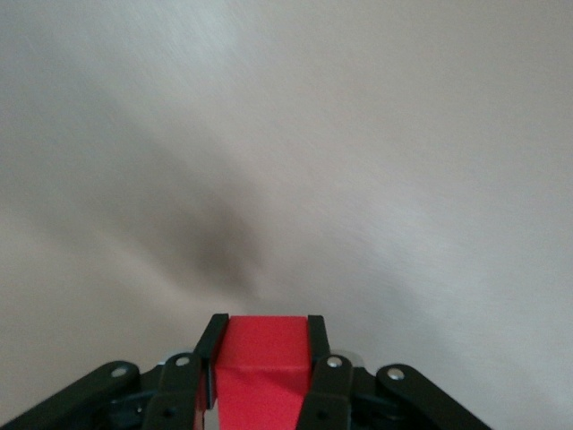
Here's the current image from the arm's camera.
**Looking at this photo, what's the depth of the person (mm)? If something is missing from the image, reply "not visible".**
not visible

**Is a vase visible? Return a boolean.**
False

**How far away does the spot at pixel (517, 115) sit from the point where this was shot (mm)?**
About 191 millimeters.

